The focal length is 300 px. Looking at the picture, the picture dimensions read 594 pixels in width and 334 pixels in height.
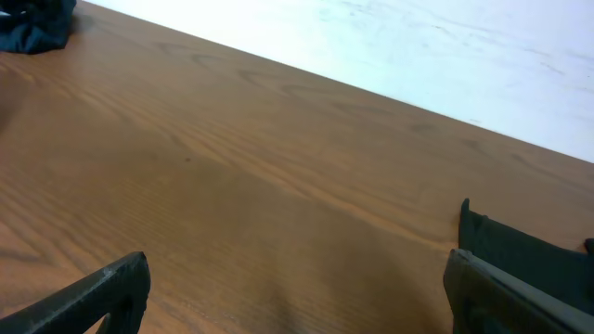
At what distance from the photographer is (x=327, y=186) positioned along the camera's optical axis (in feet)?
1.19

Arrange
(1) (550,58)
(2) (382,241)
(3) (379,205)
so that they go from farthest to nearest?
(1) (550,58)
(3) (379,205)
(2) (382,241)

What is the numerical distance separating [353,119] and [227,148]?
221 millimetres

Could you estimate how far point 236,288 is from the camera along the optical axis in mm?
250

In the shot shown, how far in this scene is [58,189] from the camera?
0.30m

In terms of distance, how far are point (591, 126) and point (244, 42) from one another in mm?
648

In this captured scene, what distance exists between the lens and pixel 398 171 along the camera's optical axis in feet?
1.33

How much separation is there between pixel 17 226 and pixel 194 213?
0.15m

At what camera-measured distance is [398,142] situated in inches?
18.29

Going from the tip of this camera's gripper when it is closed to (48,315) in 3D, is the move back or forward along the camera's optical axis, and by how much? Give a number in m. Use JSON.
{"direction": "back", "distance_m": 0.035}

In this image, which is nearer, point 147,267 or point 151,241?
point 147,267

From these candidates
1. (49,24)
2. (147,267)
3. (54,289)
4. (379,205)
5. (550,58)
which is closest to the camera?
(147,267)

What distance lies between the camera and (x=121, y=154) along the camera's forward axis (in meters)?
0.35

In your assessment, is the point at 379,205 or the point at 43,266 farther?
the point at 379,205

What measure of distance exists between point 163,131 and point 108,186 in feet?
0.37

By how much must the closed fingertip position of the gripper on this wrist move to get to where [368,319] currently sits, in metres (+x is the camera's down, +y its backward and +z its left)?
(0.092, -0.152, -0.061)

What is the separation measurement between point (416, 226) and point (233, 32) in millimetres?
550

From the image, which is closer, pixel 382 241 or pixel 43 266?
pixel 43 266

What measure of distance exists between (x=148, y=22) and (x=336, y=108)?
0.52 metres

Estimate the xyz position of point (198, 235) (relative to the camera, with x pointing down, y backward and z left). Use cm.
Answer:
(6.5, -28.3, 9.0)

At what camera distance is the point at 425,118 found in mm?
544

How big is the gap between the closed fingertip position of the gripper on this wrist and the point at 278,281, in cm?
17.9

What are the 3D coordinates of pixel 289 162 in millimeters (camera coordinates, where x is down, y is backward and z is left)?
(-4, -386, 6)

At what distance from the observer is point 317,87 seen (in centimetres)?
57.2

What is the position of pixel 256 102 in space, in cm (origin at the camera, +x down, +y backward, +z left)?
(-10.3, -49.2, 6.1)

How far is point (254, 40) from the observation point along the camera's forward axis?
25.30 inches

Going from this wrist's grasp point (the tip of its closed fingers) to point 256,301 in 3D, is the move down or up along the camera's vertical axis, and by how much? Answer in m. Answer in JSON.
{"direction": "down", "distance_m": 0.075}
